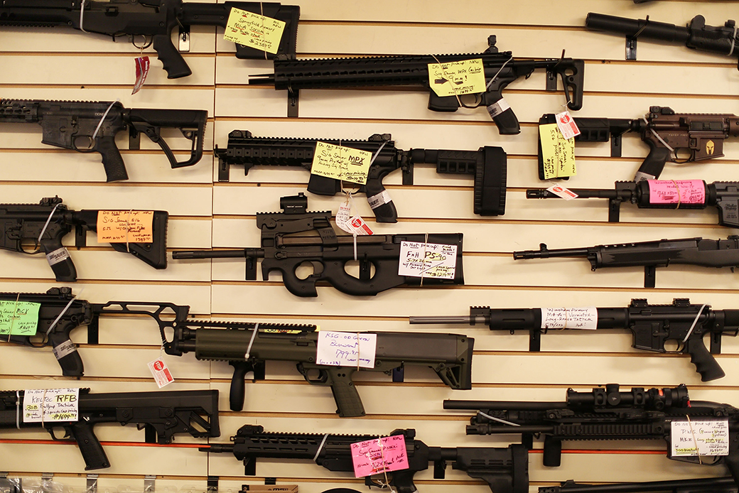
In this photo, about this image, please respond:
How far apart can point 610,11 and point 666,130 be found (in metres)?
0.79

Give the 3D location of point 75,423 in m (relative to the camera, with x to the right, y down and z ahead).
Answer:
(-1.68, 1.01, 2.91)

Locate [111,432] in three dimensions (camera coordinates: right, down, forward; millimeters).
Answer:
(-1524, 1103, 3010)

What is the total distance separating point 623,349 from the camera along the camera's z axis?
2986 mm

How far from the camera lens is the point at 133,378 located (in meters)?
3.01

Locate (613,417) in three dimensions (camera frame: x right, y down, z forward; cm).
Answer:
(135, 94, 281)

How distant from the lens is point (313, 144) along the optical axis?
289 cm

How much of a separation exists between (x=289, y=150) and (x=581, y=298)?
1.90m

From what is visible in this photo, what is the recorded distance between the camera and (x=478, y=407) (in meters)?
2.86

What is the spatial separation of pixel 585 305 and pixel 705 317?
65 cm

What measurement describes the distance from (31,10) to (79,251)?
1.40 meters

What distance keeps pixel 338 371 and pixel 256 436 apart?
59cm

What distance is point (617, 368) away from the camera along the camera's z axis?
2982mm

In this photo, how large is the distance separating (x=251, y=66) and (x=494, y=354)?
2.22 m

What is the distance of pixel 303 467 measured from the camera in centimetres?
298

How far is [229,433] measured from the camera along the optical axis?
2.99 m

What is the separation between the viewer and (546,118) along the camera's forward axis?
9.58 feet

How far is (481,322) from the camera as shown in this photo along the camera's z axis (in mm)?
2857
